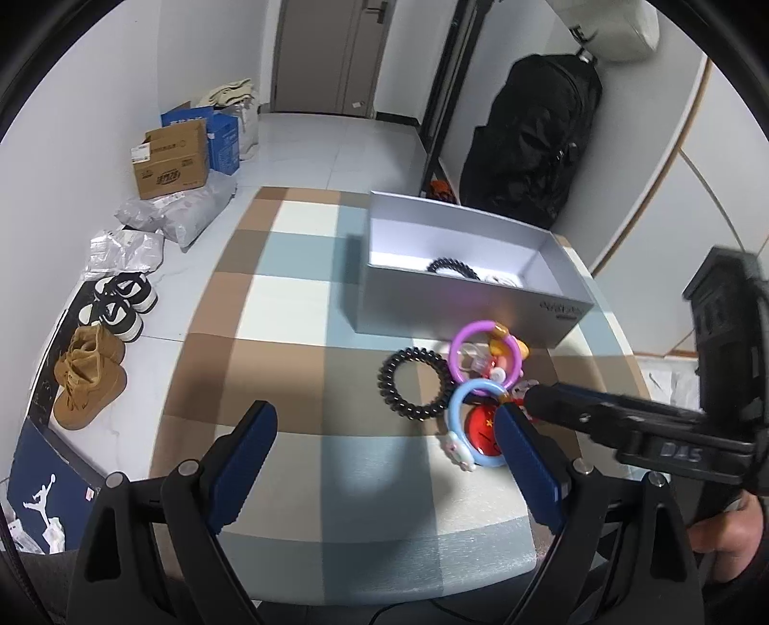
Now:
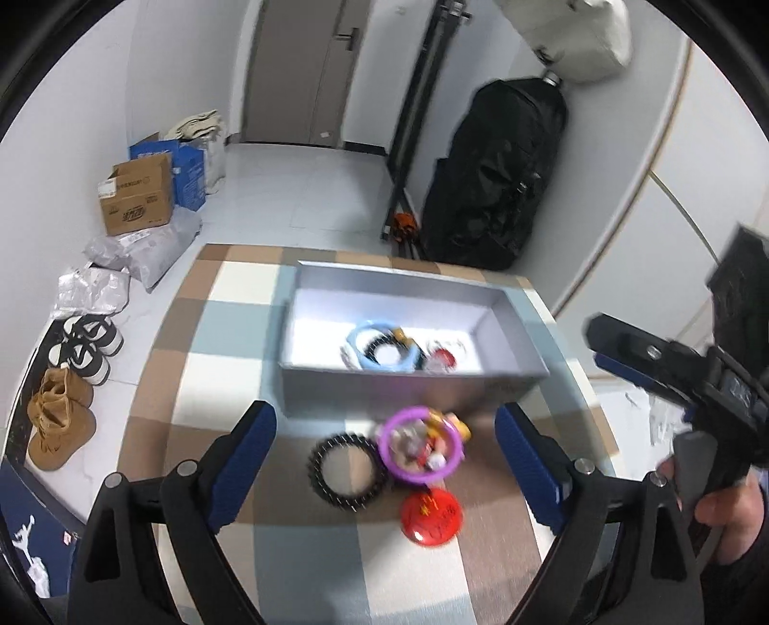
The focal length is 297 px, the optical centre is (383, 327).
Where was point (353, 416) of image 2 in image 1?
[419, 334]
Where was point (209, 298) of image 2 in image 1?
[272, 229]
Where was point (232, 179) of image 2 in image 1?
[265, 146]
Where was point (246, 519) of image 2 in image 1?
[313, 431]
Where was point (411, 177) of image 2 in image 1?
[446, 146]
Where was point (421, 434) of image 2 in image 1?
[484, 352]
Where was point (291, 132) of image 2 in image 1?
[323, 102]
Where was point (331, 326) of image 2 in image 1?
[394, 257]
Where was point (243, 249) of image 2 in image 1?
[302, 191]
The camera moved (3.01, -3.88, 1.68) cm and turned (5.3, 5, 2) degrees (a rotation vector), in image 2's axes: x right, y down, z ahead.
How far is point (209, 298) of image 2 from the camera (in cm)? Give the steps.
Same point in image 1: (272, 229)
Lens distortion: too large to triangulate
Depth ≈ 24.5 cm
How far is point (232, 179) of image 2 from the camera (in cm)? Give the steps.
Same point in image 1: (265, 146)
Lens distortion: too large to triangulate
Depth ≈ 137.7 cm
